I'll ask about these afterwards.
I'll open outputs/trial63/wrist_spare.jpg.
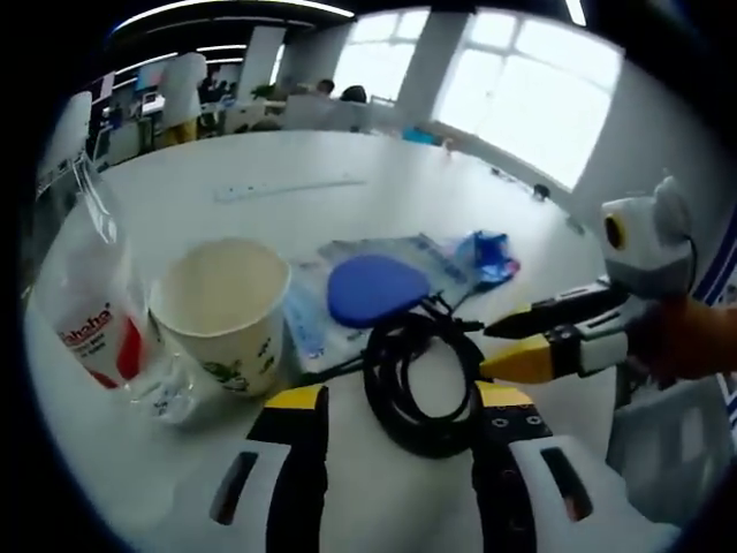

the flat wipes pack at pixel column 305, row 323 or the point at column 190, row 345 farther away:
The flat wipes pack at pixel column 305, row 323.
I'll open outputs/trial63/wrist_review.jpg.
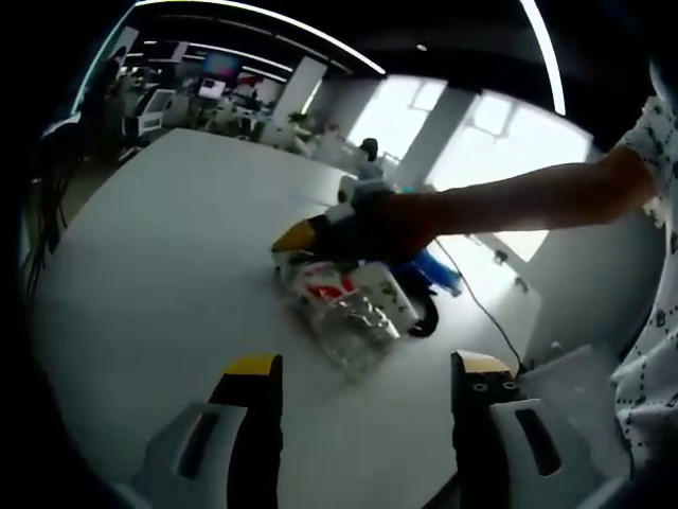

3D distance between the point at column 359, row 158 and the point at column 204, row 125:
259 centimeters.
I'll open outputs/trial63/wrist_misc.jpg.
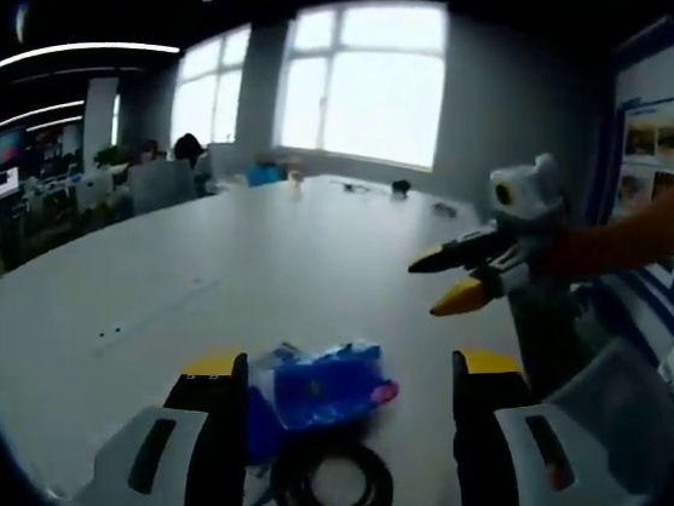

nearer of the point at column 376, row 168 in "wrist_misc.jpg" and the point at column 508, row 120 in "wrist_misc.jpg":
The point at column 508, row 120 in "wrist_misc.jpg".
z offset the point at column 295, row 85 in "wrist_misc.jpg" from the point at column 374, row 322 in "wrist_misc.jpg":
189 centimeters.
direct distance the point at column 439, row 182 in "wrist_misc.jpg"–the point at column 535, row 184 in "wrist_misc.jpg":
208 centimeters.
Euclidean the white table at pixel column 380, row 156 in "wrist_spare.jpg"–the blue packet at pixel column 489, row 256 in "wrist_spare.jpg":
54 centimeters.
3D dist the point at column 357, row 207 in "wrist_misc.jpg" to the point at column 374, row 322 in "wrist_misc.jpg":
75 centimeters.
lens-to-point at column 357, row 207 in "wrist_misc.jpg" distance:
109 centimeters.
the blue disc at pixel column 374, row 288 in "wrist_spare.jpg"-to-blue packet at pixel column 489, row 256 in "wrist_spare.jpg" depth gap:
12 centimeters.
